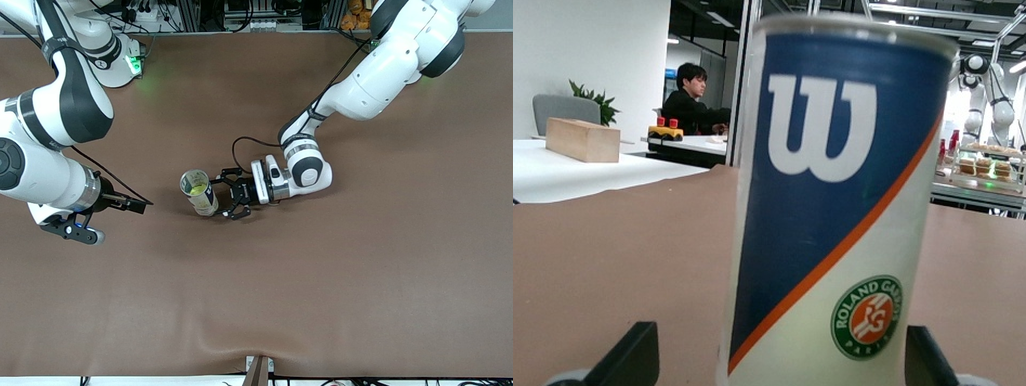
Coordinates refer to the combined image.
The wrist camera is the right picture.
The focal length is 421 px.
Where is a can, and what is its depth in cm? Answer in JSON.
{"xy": [827, 238], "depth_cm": 13.0}
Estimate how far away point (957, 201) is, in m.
1.71
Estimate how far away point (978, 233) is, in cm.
86.4
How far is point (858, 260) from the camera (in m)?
0.13
